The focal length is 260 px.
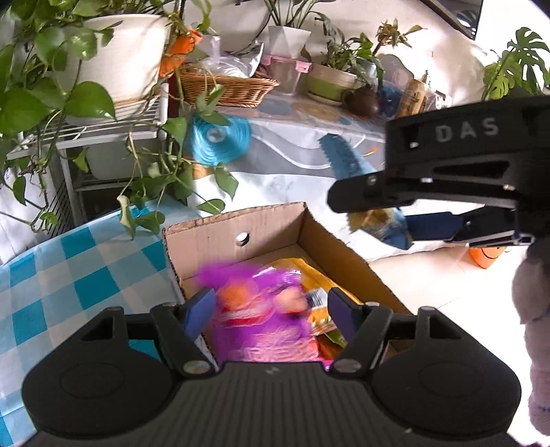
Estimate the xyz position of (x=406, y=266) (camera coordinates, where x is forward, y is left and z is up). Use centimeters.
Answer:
(83.5, -49.0, -13.0)

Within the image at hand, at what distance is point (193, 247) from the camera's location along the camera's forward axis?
0.864 ft

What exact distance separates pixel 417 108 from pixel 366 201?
678 mm

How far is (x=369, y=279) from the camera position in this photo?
27.7 centimetres

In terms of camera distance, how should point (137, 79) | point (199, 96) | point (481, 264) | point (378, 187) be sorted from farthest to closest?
point (481, 264)
point (199, 96)
point (137, 79)
point (378, 187)

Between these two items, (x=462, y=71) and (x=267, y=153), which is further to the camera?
(x=462, y=71)

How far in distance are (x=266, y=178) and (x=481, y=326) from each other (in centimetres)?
93.0

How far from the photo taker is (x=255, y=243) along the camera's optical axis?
1.051ft

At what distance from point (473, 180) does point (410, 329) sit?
0.059 metres

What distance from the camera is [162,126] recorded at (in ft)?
0.895

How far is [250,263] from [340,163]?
0.207 m

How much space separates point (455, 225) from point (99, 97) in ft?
1.061

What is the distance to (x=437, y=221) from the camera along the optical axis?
0.461 feet

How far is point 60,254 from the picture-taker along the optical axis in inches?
11.25

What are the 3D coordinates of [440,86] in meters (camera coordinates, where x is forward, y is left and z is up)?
(0.766, -0.701, 0.599)

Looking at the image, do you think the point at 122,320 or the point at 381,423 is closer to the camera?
the point at 381,423

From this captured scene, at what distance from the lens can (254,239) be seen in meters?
0.315

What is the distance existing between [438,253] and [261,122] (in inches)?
37.57

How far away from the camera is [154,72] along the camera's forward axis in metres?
0.293

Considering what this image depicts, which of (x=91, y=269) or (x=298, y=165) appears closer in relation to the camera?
(x=91, y=269)

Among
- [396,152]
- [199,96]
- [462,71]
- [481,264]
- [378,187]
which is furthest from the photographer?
[481,264]

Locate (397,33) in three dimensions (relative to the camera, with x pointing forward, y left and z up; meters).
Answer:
(0.495, -0.356, 0.559)

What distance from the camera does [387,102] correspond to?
25.70 inches
